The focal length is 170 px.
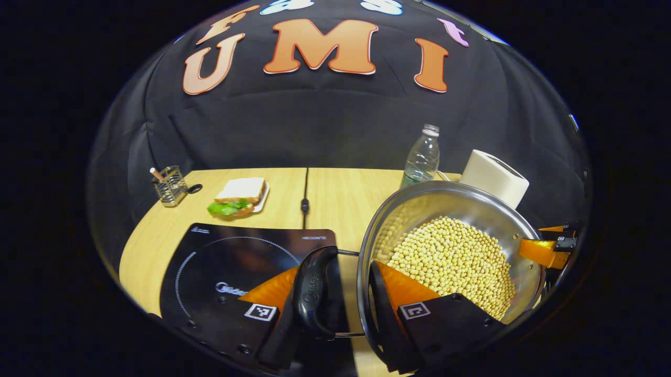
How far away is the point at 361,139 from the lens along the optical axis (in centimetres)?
51.1

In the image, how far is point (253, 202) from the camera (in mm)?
332

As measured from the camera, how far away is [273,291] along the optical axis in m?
0.088

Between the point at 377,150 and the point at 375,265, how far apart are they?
1.594 feet

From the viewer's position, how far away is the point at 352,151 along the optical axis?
0.545 meters

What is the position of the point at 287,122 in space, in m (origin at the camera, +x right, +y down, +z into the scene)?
(-0.149, -0.238, 0.462)

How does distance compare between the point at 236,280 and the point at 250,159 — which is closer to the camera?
the point at 236,280

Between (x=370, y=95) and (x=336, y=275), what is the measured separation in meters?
0.503

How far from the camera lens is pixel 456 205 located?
205mm

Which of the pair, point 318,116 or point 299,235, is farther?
point 318,116

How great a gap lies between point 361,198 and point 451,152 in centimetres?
47.5

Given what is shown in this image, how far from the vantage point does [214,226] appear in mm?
227

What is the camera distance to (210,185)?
410mm

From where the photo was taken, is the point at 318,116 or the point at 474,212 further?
the point at 318,116

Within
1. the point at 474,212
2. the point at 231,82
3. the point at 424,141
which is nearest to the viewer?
the point at 474,212

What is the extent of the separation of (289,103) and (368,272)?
506 millimetres

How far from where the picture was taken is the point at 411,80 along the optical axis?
1.188 ft

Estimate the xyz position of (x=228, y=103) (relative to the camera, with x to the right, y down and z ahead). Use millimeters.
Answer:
(-351, -323, 386)

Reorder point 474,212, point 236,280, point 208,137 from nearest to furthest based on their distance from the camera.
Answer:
1. point 236,280
2. point 474,212
3. point 208,137

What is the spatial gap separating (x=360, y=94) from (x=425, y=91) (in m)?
0.219

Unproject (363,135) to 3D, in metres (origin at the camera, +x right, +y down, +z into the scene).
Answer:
(0.089, -0.198, 0.502)

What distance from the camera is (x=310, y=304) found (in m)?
0.078

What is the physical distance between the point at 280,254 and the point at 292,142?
418 mm
